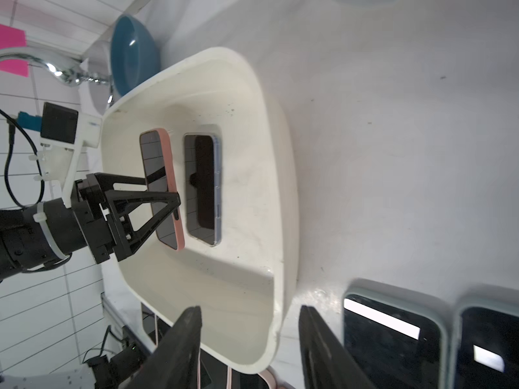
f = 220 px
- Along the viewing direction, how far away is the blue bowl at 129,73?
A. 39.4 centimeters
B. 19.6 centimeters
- A. 39.4 centimeters
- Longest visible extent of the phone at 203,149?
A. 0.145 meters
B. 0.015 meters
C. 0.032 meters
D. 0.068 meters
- A. 0.145 meters
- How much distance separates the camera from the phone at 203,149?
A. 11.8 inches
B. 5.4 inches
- A. 11.8 inches
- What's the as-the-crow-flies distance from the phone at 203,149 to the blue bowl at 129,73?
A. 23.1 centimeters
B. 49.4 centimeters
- A. 23.1 centimeters
